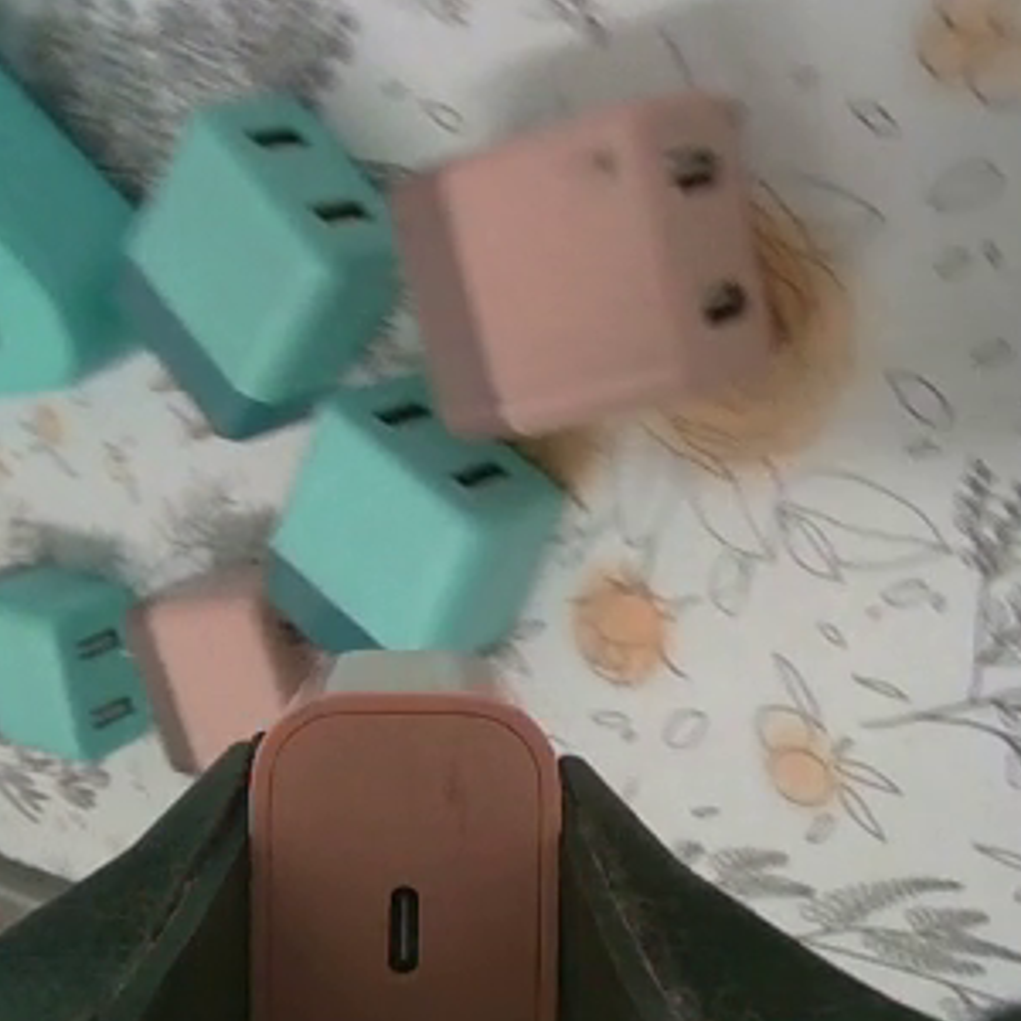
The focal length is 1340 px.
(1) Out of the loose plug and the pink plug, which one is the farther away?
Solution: loose plug
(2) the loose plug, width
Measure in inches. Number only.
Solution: 1.8
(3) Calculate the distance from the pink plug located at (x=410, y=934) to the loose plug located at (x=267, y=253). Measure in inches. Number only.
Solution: 5.3
